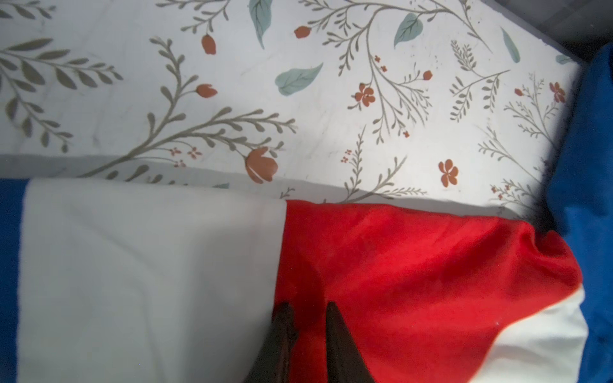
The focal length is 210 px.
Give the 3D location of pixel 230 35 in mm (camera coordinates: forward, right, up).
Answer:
(112, -39, 76)

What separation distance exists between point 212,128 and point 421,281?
12.9 cm

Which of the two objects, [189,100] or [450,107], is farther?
[450,107]

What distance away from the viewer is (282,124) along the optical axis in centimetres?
11.3

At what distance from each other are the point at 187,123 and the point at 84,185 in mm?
45

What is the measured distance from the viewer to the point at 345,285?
103 mm

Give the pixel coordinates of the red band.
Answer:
(414,265)

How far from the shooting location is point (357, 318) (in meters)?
0.103

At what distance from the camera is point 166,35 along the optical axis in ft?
0.339

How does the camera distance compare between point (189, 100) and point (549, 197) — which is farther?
point (549, 197)

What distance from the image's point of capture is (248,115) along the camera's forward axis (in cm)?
10.9

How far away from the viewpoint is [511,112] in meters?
0.163

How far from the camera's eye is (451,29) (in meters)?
0.158

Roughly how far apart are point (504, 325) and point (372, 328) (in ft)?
0.273

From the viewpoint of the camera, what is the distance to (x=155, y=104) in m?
0.098

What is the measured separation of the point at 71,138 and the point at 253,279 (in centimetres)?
9.2

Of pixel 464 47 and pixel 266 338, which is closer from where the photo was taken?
pixel 266 338

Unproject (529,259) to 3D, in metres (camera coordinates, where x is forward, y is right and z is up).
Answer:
(0.129, 0.134, -0.038)
